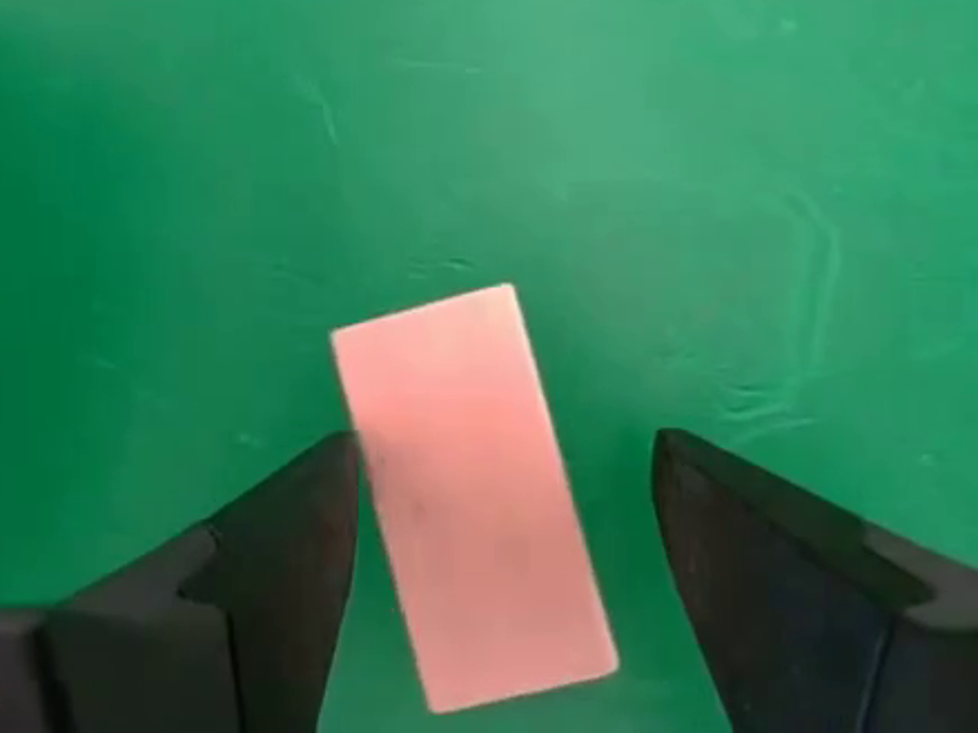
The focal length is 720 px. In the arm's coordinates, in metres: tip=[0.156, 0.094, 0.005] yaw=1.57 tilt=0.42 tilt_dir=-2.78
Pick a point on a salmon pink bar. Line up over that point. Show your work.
Salmon pink bar: at (473, 497)
Where the gripper would land: (501, 456)
Error right in the picture ≈ -0.004 m
Error up in the picture ≈ -0.006 m
Picture right, in the arm's axes = (cos(yaw), sin(yaw)) = (cos(1.57), sin(1.57)) = (0.001, 1.000)
Picture up, in the arm's axes = (-sin(yaw), cos(yaw)) = (-1.000, 0.001)
Move = error right × picture right + error up × picture up = -0.004 × (0.001, 1.000) + (-0.006) × (-1.000, 0.001) = (0.006, -0.004) m
New position = tip + move = (0.156, 0.094) + (0.006, -0.004) = (0.162, 0.090) m
Length of the move = √(0.006² + (-0.004)²) = 0.007 m
Lined up before moving (within 0.02 m)? 0.007 < 0.02, so yes
